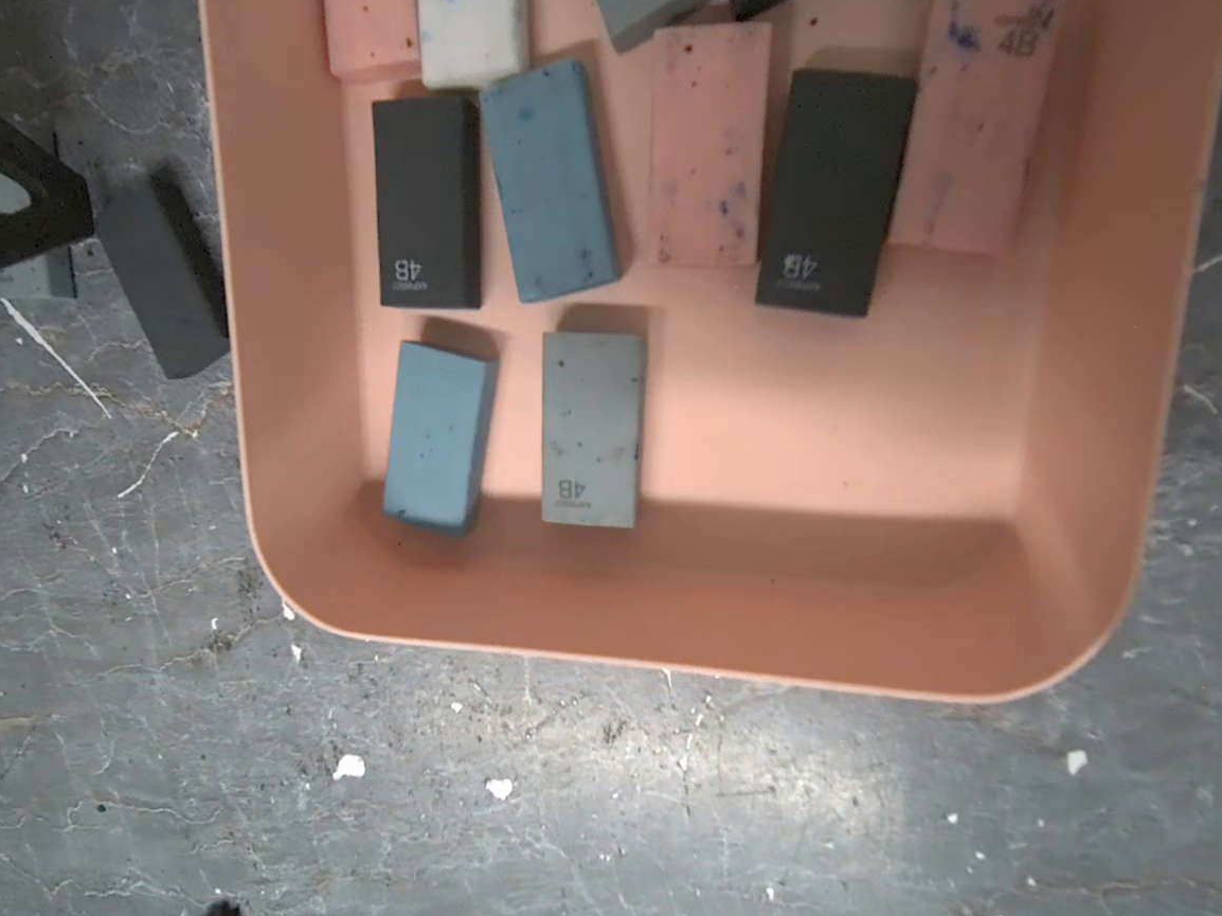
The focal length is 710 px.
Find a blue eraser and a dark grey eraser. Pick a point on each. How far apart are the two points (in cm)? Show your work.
Blue eraser: at (540, 132), depth ≈ 16.5 cm
Dark grey eraser: at (590, 362), depth ≈ 17.6 cm
Difference in the image plane ≈ 4.9 cm
Depth difference = 17.6 − 16.5 = 1.1 cm
Total distance = √(difference in the image plane² + depth difference²) = √(4.9² + 1.1²) = 5.0 cm
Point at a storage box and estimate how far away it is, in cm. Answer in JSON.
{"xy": [900, 472], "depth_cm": 17.5}
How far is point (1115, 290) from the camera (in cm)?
13.6
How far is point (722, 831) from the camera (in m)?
0.208
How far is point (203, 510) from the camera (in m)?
0.224
